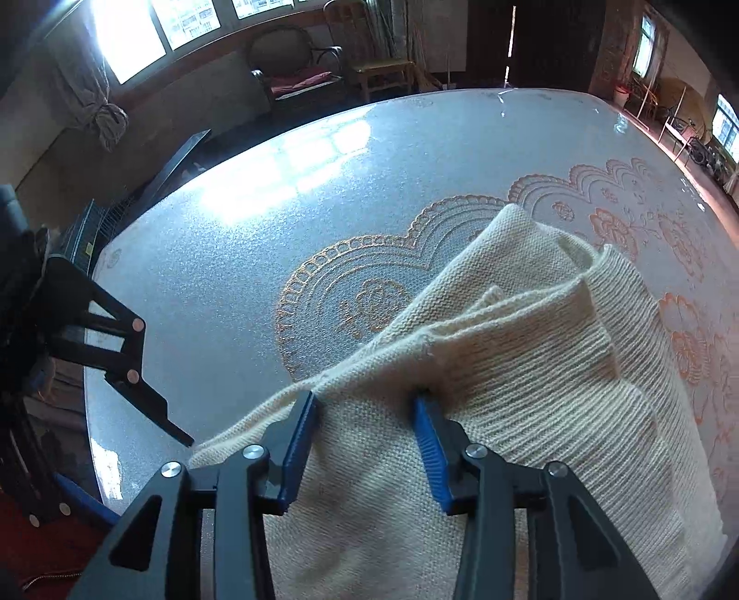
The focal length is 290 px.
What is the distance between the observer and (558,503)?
2.05 inches

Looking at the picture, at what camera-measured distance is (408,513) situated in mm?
99

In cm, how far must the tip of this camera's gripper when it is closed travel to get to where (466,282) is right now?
7.5

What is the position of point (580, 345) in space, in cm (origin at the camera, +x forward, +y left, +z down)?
(11.5, -11.1, 1.1)

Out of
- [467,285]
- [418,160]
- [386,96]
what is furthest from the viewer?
[386,96]

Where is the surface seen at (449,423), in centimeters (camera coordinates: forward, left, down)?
(9.5, -3.1, 3.6)

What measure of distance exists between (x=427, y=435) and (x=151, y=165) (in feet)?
7.956

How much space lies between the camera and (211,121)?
1427 mm

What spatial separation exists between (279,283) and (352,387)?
7.4 centimetres

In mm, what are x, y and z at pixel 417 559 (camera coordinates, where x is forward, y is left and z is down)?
(90, -23, 102)

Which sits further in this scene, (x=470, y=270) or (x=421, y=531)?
(x=470, y=270)

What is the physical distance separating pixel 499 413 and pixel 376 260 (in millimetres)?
100

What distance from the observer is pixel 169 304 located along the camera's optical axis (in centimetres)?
15.8

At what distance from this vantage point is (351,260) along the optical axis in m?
0.153

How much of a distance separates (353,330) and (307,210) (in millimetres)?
90

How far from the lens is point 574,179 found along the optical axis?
0.552 ft

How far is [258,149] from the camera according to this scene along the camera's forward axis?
0.216m

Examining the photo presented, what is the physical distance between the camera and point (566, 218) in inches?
6.02

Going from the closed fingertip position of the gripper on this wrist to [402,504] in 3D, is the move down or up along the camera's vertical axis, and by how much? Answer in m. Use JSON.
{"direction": "down", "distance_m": 0.039}

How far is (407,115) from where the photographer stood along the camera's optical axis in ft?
0.702

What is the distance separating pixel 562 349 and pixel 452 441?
0.081 metres

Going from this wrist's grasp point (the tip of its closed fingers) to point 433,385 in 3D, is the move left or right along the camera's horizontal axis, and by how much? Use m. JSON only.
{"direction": "right", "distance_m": 0.029}

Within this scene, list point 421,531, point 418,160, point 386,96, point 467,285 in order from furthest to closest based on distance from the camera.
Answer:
point 386,96, point 418,160, point 467,285, point 421,531

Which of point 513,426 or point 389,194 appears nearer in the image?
point 513,426

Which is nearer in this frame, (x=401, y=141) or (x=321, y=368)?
(x=321, y=368)

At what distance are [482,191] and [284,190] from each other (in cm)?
14.0

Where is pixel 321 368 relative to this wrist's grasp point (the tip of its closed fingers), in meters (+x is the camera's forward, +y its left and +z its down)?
(0.003, 0.021, -0.016)
